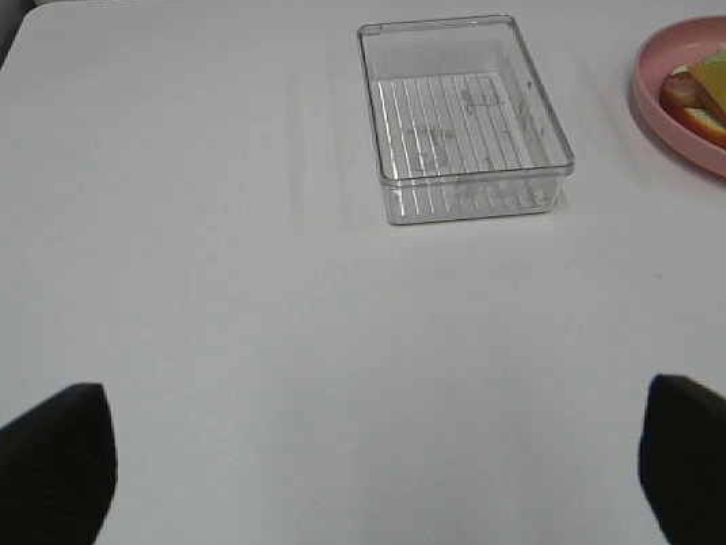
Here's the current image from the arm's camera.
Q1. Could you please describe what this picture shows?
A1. A clear plastic container sits empty on a white tabletop, with part of a pink plate holding what looks like a sandwich at the right edge and two dark gripper fingers in the lower corners.

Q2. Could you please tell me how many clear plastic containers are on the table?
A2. There is one clear plastic container.

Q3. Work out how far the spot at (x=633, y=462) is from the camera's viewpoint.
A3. 36.6 centimetres

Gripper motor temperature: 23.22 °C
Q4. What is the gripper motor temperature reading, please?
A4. 23.22 °C

